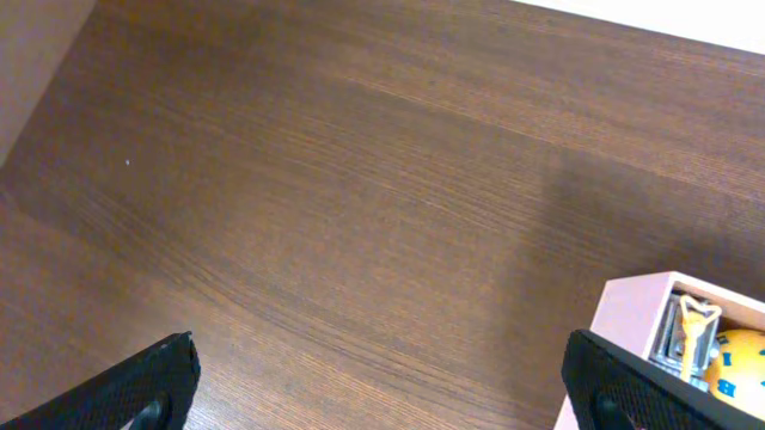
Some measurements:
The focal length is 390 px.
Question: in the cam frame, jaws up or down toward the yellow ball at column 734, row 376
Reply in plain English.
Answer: In the picture, down.

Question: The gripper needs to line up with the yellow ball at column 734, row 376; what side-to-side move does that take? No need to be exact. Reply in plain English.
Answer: Estimate: 25 cm right.

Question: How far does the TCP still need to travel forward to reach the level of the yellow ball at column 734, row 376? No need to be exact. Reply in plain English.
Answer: It's 12 cm.

